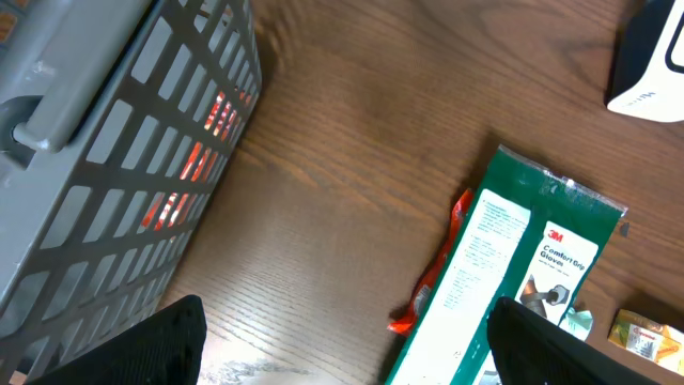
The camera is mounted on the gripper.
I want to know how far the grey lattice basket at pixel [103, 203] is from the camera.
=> approx. 154 millimetres
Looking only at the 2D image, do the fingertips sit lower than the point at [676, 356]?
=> no
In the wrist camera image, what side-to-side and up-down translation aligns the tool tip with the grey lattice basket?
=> left 107 millimetres and up 0 millimetres
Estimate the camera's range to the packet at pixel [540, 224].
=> approx. 330 millimetres
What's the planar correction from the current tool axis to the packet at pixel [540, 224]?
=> right 187 millimetres and down 100 millimetres
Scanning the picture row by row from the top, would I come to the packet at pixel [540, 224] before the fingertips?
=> yes
